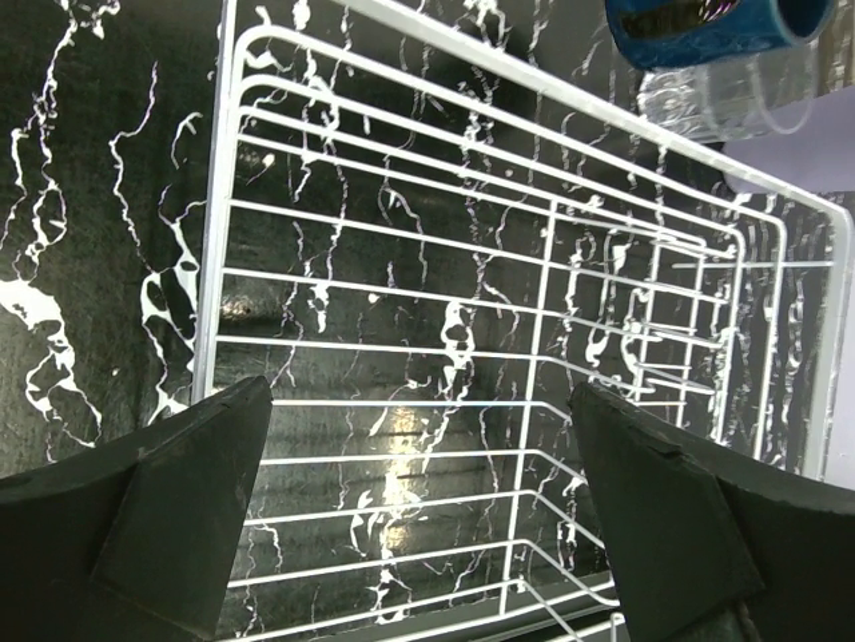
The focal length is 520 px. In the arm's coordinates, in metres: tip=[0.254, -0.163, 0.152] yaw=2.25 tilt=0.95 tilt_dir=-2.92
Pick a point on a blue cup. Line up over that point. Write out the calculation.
Blue cup: pixel (660, 34)
Going straight down, the gripper lands at: (280, 349)
Offset right in the image ≈ 0.164 m
Offset up in the image ≈ 0.163 m
Image right, in the arm's axes = (cos(yaw), sin(yaw)) = (cos(2.25), sin(2.25)) = (-0.628, 0.778)
Image up, in the arm's axes = (-sin(yaw), cos(yaw)) = (-0.778, -0.628)
Move = offset right × image right + offset up × image up = 0.164 × (-0.628, 0.778) + 0.163 × (-0.778, -0.628) = (-0.230, 0.025) m
Target = tip + move = (0.254, -0.163) + (-0.230, 0.025) = (0.024, -0.138) m
Length of the move = √((-0.230)² + 0.025²) = 0.231 m
Lined up already (within 0.02 m)? 0.231 ≥ 0.02, so no
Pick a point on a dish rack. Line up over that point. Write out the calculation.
Dish rack: pixel (651, 286)
Going straight down, the gripper lands at: (280, 349)
Offset right in the image ≈ 0.219 m
Offset up in the image ≈ 0.037 m
Image right, in the arm's axes = (cos(yaw), sin(yaw)) = (cos(2.25), sin(2.25)) = (-0.628, 0.778)
Image up, in the arm's axes = (-sin(yaw), cos(yaw)) = (-0.778, -0.628)
Move = offset right × image right + offset up × image up = 0.219 × (-0.628, 0.778) + 0.037 × (-0.778, -0.628) = (-0.166, 0.147) m
Target = tip + move = (0.254, -0.163) + (-0.166, 0.147) = (0.088, -0.016) m
Length of the move = √((-0.166)² + 0.147²) = 0.222 m
Lined up already (within 0.02 m)? 0.222 ≥ 0.02, so no
